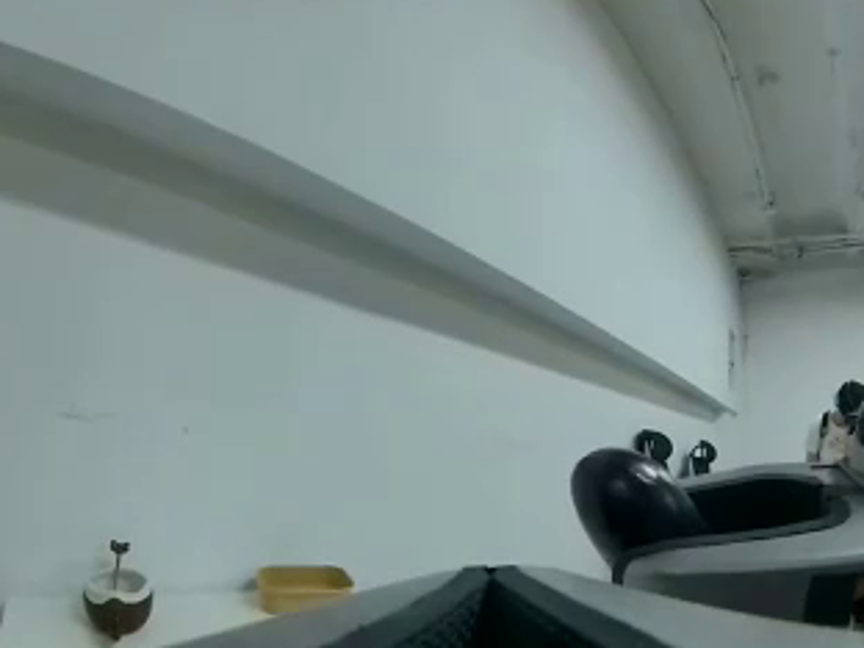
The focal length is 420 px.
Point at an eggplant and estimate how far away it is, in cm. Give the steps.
Position in the image: (632, 491)
Opposite edges: (586, 527), (672, 481)
Apparent size = sqrt((672 - 586)^2 + (527 - 481)^2) = 98 px
True size: about 3.6 cm
Depth = focal length * true size / apparent size = 420 * 3.6 / 98 = 15.4 cm
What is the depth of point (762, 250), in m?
3.690
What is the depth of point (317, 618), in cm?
7.3
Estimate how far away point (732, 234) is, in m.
3.559
